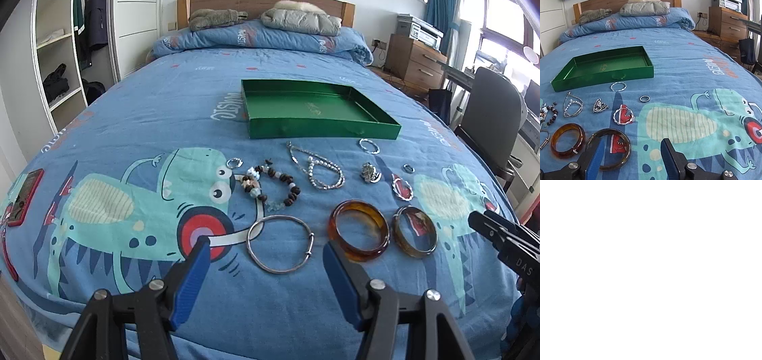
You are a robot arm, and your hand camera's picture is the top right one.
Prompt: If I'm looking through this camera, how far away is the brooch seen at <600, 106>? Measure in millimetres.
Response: 255 millimetres

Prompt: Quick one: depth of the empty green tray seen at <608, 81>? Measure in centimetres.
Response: 33.4 centimetres

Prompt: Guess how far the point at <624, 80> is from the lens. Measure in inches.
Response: 13.5 inches

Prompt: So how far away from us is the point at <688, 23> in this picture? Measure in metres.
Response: 1.303 metres

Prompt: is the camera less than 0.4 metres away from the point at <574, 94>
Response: yes

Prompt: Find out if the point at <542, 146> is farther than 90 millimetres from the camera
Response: yes

